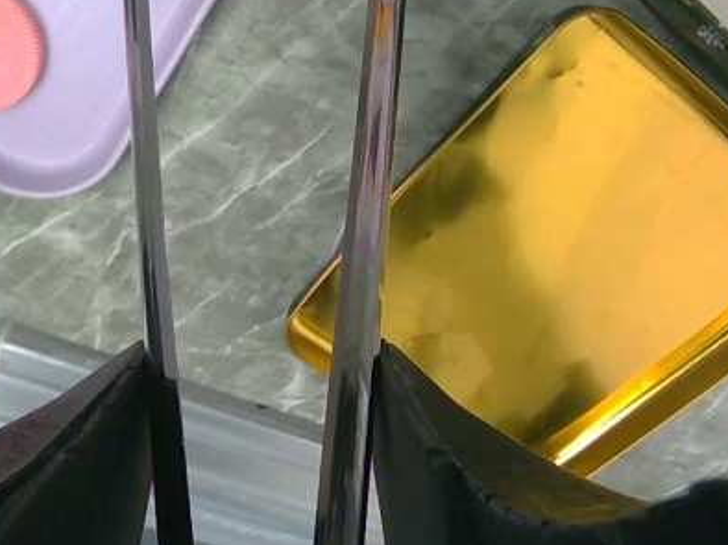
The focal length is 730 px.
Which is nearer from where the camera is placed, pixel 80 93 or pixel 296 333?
pixel 80 93

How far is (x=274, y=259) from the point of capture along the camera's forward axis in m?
0.294

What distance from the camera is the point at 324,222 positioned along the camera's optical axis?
287mm

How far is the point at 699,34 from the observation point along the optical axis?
0.718 feet

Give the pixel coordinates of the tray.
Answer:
[61, 148]

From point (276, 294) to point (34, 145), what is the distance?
11.2cm

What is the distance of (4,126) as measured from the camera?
24.7 cm

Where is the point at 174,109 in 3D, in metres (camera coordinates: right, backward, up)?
(-0.068, -0.255, 0.058)

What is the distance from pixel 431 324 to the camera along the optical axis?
319mm

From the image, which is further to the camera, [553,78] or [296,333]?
[296,333]

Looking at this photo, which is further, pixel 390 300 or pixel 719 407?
pixel 719 407

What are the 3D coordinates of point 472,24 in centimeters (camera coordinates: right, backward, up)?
(3.6, -25.2, 8.5)

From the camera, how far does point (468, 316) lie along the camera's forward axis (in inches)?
12.56

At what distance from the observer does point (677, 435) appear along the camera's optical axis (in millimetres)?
375

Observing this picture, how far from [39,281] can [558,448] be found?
256mm

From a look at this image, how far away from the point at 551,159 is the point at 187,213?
0.461 feet

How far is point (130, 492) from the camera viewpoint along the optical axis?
0.116 m

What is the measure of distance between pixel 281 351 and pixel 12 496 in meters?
0.249
